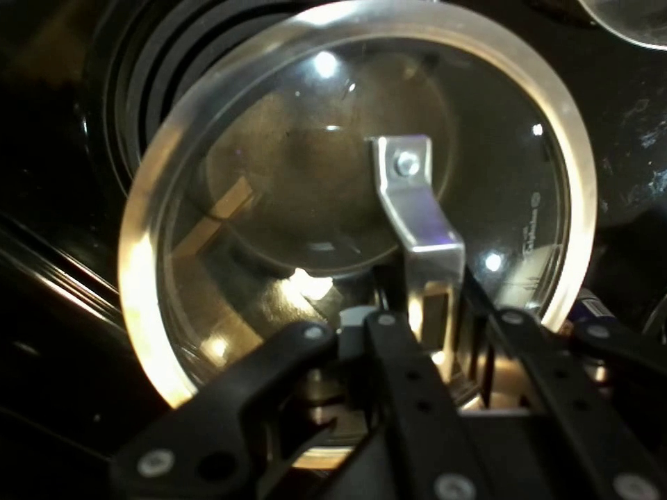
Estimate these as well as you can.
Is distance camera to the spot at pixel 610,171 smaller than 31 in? Yes
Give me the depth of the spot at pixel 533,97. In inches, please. Approximately 6.8 in
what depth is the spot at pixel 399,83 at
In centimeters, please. Approximately 17.5 cm
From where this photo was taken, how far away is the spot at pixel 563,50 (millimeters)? Approximately 311 mm
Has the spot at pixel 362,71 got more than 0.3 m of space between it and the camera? No
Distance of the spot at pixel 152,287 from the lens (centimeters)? Approximately 16.3 cm
